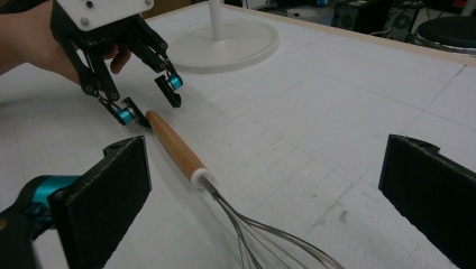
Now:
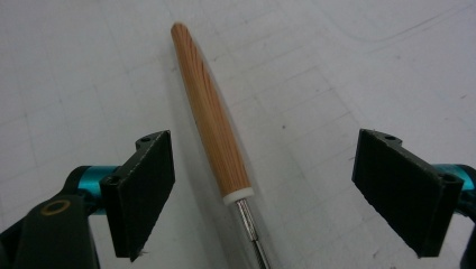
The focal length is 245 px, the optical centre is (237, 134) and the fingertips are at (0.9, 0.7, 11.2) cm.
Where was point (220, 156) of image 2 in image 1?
[187, 156]
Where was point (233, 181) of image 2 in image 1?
[194, 165]
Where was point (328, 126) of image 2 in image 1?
[256, 138]
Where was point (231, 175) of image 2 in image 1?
[192, 162]
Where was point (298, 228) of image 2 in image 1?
[249, 190]
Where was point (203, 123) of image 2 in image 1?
[172, 147]
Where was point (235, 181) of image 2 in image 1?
[195, 165]
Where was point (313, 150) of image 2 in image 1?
[250, 151]
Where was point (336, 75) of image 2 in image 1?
[255, 115]
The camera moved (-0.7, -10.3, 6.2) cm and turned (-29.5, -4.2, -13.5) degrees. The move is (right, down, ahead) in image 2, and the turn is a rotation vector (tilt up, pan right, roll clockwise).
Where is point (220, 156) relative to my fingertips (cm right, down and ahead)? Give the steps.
In image 1: (187, 156)
Lens distortion: small
With the camera's turn undone = (187, 156) rotated by (29.5, 4.2, 13.5) degrees = (213, 13)
Disparity in y = 13 - 156 = -143 px
Pixels from centre = 13 - 134 = -121 px
Depth = (focal length × move down - pixels from centre × move ahead) / disparity = (245 × (-10.3) - (-121) × 6.2) / (-143) = (-2523.5 - (-750.2)) / (-143) = -1773.3 / (-143) = 12.4 cm
Right of the camera = (x - centre x) × depth / focal length = (220 - 237) × 12.4 / 245 = -0.9 cm
Down from the camera = (y - centre y) × depth / focal length = (156 - 134) × 12.4 / 245 = 1.1 cm
From the fingertips = (right, down, depth) - fingertips = (-0.9, 1.1, 12.4) - (0.9, 0.7, 11.2) = (-1.8, 0.4, 1.2) cm
Would the fingertips close on that exact spot? maybe
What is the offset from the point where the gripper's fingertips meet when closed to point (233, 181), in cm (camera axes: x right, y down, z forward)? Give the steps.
In image 1: (194, 165)
Lens distortion: small
With the camera's turn undone = (194, 165) rotated by (29.5, 4.2, 13.5) degrees = (219, 25)
Disparity in y = 25 - 181 = -156 px
Pixels from centre = 25 - 134 = -109 px
Depth = (focal length × move down - pixels from centre × move ahead) / disparity = (245 × (-10.3) - (-109) × 6.2) / (-156) = (-2523.5 - (-675.8)) / (-156) = -1847.7 / (-156) = 11.8 cm
Right of the camera = (x - centre x) × depth / focal length = (233 - 237) × 11.8 / 245 = -0.2 cm
Down from the camera = (y - centre y) × depth / focal length = (181 - 134) × 11.8 / 245 = 2.3 cm
From the fingertips = (right, down, depth) - fingertips = (-0.2, 2.3, 11.8) - (0.9, 0.7, 11.2) = (-1.1, 1.6, 0.6) cm
Would the fingertips close on that exact spot? maybe
